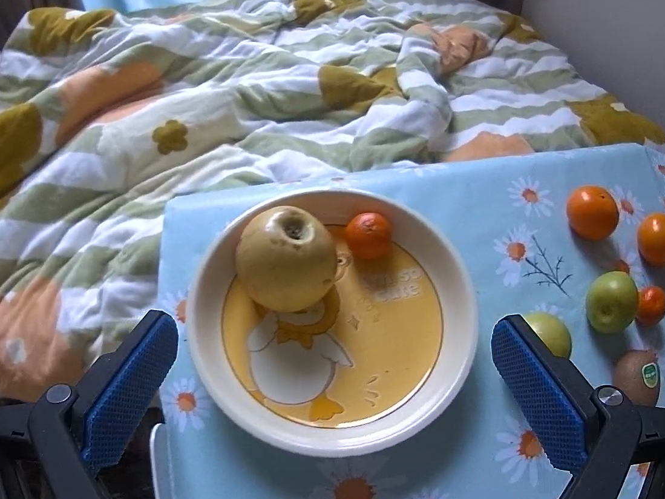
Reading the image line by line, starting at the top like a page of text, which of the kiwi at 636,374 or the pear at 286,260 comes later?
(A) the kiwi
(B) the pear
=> A
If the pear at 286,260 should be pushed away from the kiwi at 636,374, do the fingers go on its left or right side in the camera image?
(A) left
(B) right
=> B
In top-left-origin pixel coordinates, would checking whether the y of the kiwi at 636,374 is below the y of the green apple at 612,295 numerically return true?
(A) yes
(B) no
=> B
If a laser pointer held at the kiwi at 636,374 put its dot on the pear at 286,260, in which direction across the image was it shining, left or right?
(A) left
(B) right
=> A
